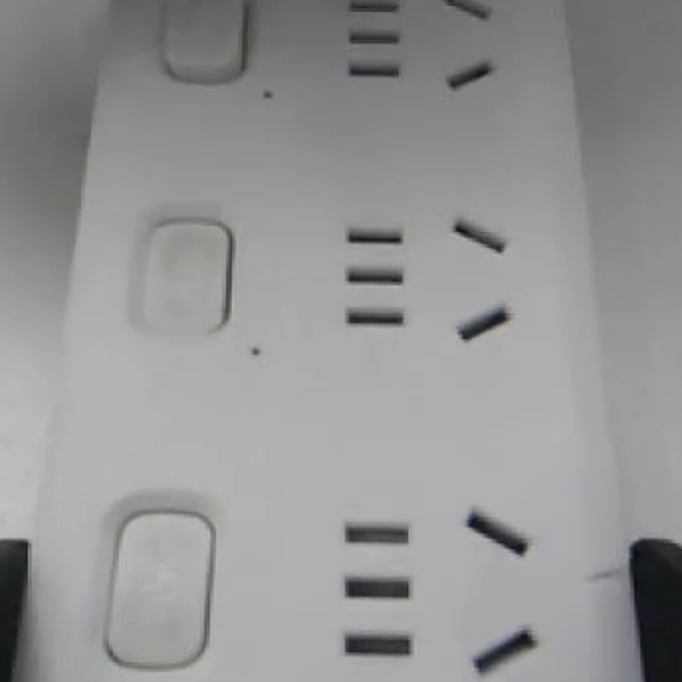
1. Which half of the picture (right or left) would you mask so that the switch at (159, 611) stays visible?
right
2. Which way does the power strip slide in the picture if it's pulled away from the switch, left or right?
right
